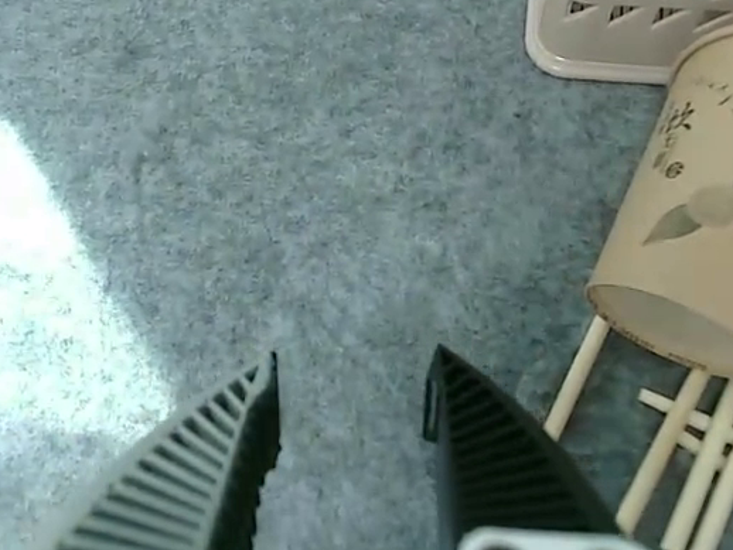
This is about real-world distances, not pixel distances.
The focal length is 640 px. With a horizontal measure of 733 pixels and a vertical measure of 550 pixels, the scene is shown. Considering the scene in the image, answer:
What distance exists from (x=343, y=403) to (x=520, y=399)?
56mm

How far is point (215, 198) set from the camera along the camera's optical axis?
23.2cm

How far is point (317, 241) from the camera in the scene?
224 mm

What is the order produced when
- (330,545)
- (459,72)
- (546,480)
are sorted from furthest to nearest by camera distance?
(459,72) > (330,545) > (546,480)

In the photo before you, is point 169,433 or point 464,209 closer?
point 169,433

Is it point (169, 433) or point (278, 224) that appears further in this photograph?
point (278, 224)

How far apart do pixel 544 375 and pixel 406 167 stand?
0.09 metres

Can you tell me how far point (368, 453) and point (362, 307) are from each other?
4.7 cm

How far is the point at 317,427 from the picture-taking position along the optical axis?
204 mm

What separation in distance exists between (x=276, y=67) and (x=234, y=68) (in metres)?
0.02

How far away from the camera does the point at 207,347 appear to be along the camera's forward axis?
0.706 ft

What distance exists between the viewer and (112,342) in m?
0.22

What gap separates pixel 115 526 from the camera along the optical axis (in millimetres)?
82

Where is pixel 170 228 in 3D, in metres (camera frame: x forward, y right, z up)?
(0.230, -0.071, 0.017)

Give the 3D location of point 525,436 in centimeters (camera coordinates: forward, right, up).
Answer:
(10.0, 2.4, -2.5)

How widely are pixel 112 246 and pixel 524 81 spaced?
0.16 meters

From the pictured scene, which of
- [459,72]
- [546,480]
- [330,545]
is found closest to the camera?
[546,480]

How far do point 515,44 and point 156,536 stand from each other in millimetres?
222

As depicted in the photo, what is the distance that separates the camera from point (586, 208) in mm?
224

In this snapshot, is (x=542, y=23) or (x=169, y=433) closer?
(x=169, y=433)

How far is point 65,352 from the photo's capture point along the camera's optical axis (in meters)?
0.22

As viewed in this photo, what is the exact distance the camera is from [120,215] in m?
0.23

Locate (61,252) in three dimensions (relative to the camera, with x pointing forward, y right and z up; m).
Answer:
(0.231, -0.112, 0.008)
